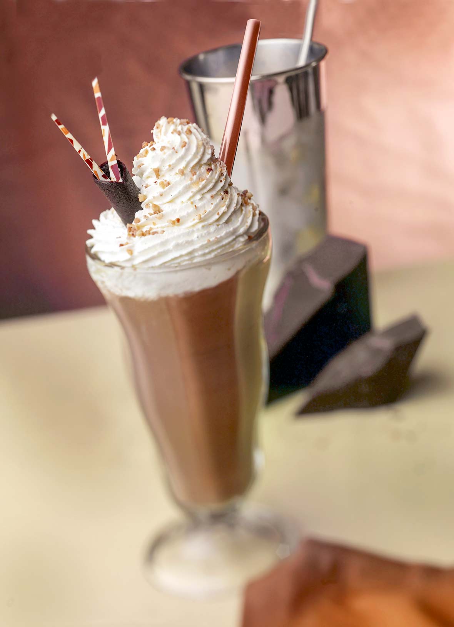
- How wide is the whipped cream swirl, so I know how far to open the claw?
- The real width of the whipped cream swirl is roughly 2.9 inches.
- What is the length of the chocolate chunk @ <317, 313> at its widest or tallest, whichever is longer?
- From one end to the other, the chocolate chunk @ <317, 313> is roughly 4.9 inches.
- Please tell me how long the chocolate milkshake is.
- The physical length of the chocolate milkshake comes to roughly 7.6 inches.
